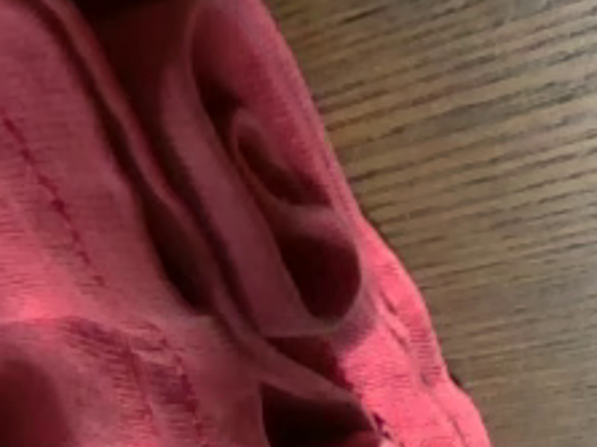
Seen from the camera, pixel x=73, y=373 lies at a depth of 11.0 centimeters.
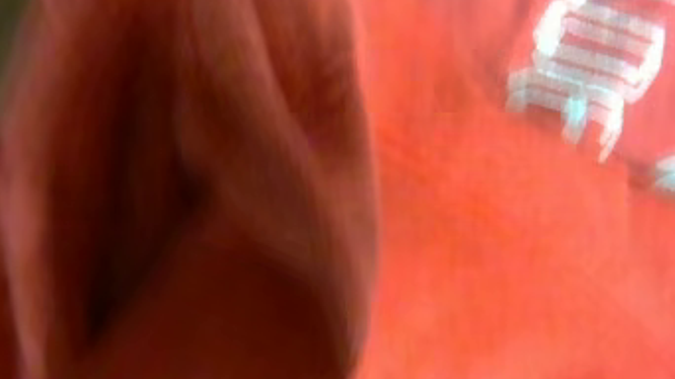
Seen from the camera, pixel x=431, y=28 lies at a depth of 15.5 centimeters.
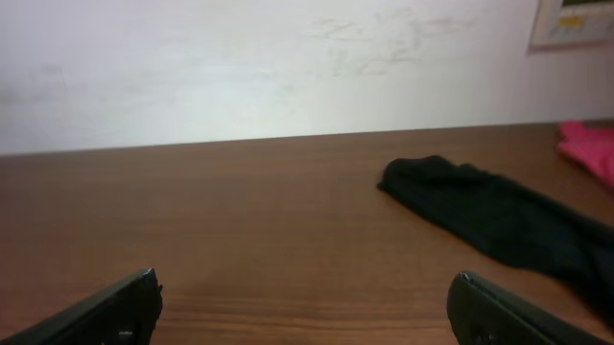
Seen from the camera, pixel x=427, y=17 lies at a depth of 51.5 centimeters.
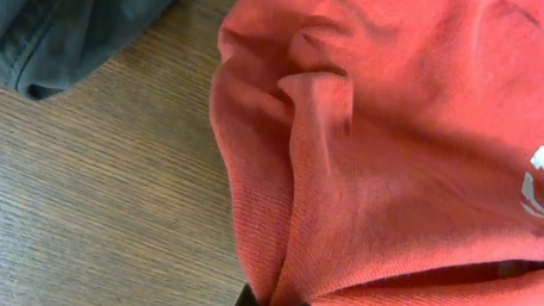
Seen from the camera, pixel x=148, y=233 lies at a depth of 17.5 centimeters.
